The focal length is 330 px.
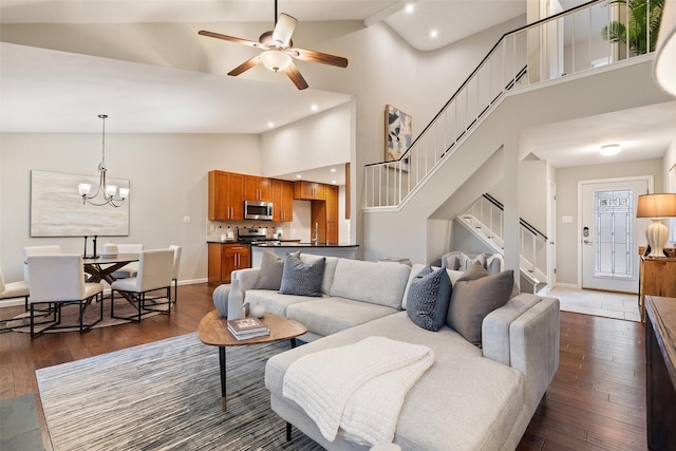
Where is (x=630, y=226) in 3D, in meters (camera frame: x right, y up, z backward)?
(4.92, -0.02, -5.62)

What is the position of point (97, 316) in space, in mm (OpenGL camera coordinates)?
(-3031, -1146, -4215)

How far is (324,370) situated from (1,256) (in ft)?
18.9

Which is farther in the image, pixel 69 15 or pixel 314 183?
pixel 314 183

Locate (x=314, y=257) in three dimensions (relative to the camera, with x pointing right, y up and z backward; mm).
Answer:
(-261, -348, -3672)

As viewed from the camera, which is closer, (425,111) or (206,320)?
(206,320)

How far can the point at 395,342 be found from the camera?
6.08 ft

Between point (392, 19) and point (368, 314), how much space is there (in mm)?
5714

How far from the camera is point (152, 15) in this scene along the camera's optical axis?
361cm

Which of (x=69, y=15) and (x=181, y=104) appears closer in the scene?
(x=69, y=15)

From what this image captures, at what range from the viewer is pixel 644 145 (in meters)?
4.48

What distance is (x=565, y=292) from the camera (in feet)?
19.2

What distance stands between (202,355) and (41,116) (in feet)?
13.3

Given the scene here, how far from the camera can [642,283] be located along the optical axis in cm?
388

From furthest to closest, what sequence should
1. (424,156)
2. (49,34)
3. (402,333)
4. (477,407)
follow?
1. (424,156)
2. (49,34)
3. (402,333)
4. (477,407)

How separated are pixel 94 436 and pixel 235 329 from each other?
35.6 inches

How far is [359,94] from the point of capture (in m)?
5.55

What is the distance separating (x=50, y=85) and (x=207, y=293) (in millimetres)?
3541

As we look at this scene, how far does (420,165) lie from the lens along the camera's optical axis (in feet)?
22.0

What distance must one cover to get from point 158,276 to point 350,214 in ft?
9.69

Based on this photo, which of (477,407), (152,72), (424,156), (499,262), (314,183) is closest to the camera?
(477,407)

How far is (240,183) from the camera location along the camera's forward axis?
7.09 m

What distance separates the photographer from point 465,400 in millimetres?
1371
